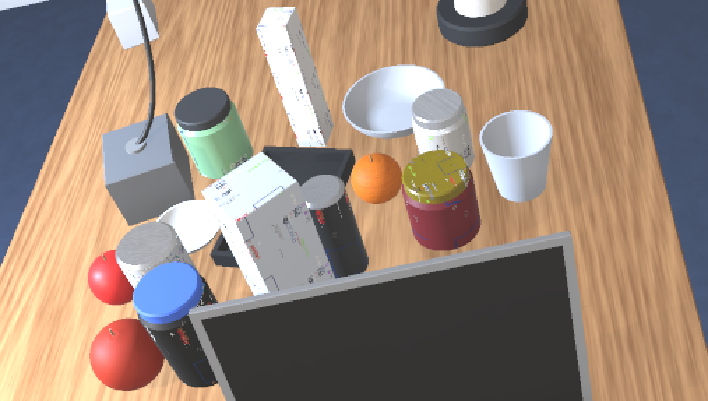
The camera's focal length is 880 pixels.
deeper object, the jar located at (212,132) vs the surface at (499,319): The jar located at (212,132).
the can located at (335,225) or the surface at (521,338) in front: The surface at (521,338).
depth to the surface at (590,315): 94 centimeters.
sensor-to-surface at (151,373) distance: 98 centimeters.
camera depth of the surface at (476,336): 80 centimeters.
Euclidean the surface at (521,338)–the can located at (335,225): 27 centimeters.
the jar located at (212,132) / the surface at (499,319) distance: 54 centimeters.
